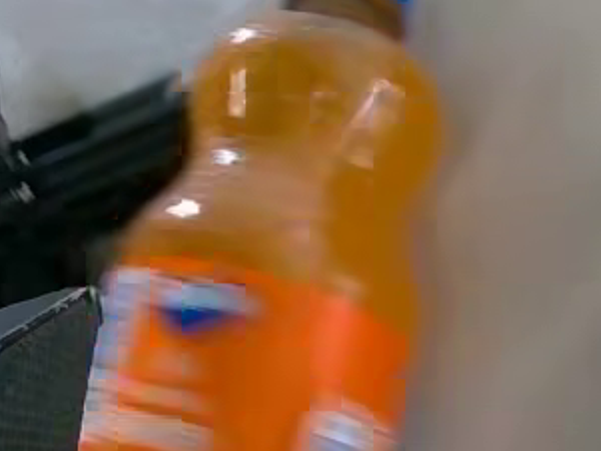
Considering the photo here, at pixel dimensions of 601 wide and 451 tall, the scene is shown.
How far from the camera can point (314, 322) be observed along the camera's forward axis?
0.458 feet

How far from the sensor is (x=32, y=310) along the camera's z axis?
0.086 metres

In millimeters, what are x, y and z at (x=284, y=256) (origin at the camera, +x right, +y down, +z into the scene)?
(-3, 6, 144)

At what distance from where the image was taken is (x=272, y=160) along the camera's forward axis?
0.528 ft

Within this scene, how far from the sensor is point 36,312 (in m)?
0.085

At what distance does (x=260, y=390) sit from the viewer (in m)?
0.134

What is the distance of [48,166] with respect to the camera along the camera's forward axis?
192 millimetres

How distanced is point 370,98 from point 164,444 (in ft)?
0.269

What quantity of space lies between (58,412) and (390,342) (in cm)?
7.5

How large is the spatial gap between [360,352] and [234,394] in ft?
0.079

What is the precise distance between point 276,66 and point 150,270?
0.174 ft

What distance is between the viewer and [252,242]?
0.145 meters

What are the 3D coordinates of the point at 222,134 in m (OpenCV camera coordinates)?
(-0.016, -0.019, 0.167)

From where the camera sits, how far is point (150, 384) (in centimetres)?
13.5

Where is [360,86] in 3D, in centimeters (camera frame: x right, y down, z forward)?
(1.3, -2.9, 16.7)

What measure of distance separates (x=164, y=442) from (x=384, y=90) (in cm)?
8.5

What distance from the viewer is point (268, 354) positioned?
0.136 meters
